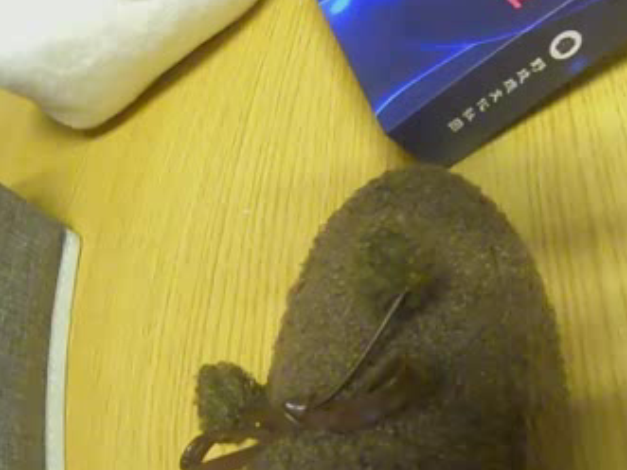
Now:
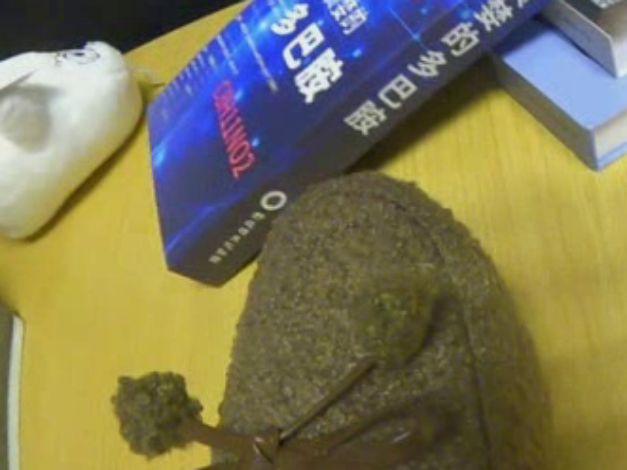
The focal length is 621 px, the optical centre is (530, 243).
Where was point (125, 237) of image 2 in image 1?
[245, 132]
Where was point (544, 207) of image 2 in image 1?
out of view
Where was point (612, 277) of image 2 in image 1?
out of view
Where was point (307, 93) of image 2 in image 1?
out of view
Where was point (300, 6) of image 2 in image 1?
out of view
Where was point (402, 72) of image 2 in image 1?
out of view
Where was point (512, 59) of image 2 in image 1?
out of view
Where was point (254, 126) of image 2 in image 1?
out of view
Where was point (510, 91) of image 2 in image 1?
out of view
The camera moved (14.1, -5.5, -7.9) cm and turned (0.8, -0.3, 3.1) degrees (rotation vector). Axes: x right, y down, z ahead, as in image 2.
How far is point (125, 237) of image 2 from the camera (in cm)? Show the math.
Match in image 1: (245, 132)
Lens distortion: too large to triangulate
Depth: about 36.5 cm
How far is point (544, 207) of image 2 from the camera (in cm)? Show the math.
Match in image 1: out of view, so can't triangulate
Depth: about 30.3 cm
